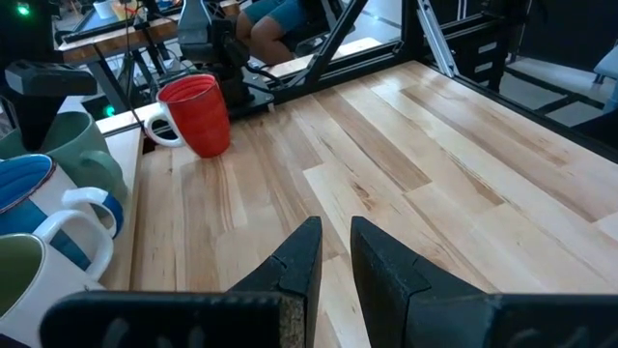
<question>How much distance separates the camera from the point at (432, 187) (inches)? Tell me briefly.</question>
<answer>The point at (432, 187) sits 14.4 in from the camera.</answer>
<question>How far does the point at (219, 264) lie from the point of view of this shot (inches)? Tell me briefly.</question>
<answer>The camera is separated from the point at (219, 264) by 13.1 in.</answer>
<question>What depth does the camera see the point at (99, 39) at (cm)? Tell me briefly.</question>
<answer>The distance from the camera to the point at (99, 39) is 127.5 cm.</answer>
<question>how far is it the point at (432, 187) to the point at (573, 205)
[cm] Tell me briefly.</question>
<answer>The straight-line distance between the point at (432, 187) and the point at (573, 205) is 13.6 cm.</answer>
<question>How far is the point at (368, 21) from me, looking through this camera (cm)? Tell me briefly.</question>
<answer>The depth of the point at (368, 21) is 336.2 cm.</answer>
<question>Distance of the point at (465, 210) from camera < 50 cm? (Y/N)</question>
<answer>Y.</answer>
